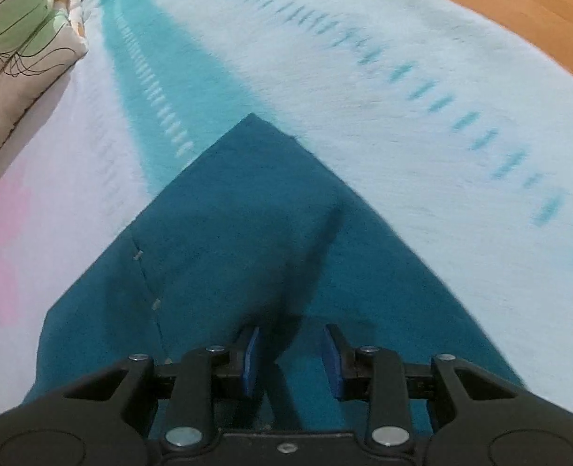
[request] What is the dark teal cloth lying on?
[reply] It is lying on a pale fabric cover, like a bed sheet, with turquoise markings.
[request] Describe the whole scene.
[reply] A dark teal cloth with a stitched seam lies on a whitish sheet patterned with a turquoise band and rows of short dashes. Part of a cream item with green and dark line patterns shows at the top left, and an orange-brown surface shows at the top right. The black gripper is at the bottom, over the teal cloth.
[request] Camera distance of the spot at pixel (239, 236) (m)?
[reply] Around 0.177 m
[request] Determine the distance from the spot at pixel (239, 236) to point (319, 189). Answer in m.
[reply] Around 0.047 m
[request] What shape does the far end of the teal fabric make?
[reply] A pointed corner
